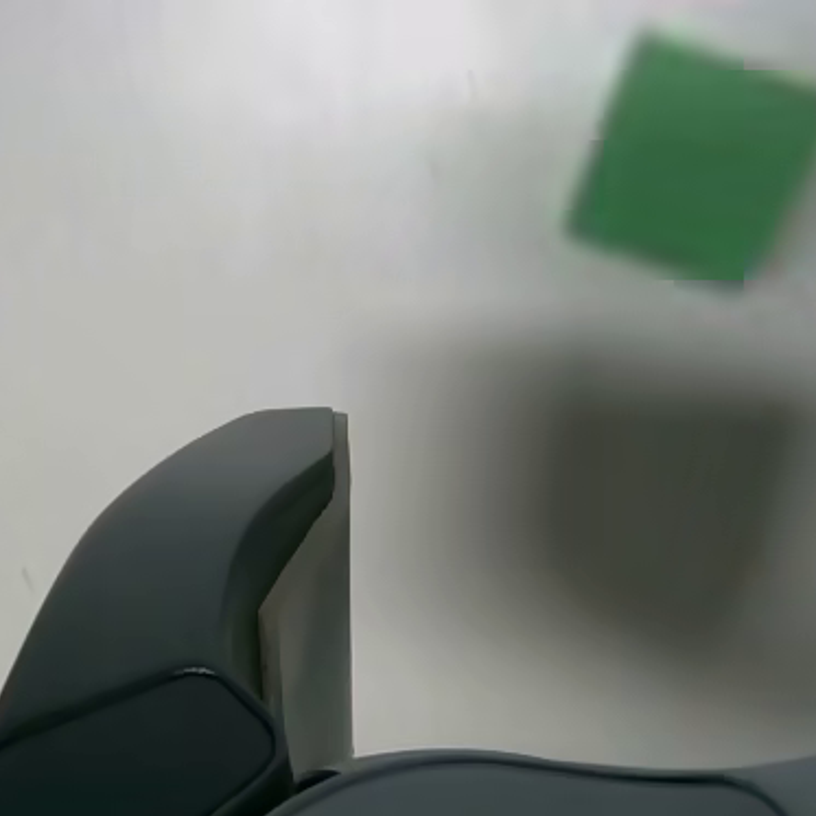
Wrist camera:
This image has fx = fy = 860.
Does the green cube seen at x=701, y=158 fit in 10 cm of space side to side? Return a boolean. True
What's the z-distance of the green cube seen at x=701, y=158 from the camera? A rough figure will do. 20 cm
